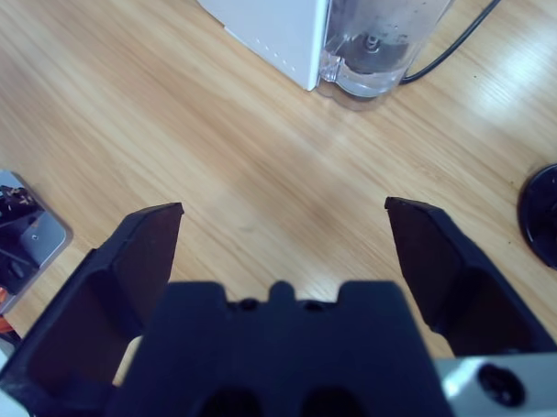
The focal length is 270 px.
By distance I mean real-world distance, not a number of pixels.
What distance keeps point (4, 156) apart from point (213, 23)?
275mm

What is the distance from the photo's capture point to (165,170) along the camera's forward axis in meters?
0.284

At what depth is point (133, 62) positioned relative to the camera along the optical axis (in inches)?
12.20

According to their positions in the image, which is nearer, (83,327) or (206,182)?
(83,327)

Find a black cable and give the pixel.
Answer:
[459, 40]

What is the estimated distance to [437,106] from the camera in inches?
11.23

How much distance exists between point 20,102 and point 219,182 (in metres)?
0.254

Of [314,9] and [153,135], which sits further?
[153,135]

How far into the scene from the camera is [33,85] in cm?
31.1

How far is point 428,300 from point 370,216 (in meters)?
0.185

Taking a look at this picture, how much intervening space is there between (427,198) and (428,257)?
0.670ft

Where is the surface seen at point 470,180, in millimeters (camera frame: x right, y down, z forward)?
(191, -28, 270)

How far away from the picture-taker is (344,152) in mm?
280

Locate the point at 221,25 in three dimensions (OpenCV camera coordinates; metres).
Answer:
(-0.064, -0.207, 0.314)

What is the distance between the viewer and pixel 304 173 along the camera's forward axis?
27.8cm

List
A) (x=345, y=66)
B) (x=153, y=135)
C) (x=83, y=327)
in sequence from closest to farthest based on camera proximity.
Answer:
1. (x=83, y=327)
2. (x=345, y=66)
3. (x=153, y=135)

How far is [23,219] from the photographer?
10.30 inches

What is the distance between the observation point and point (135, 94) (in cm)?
30.2
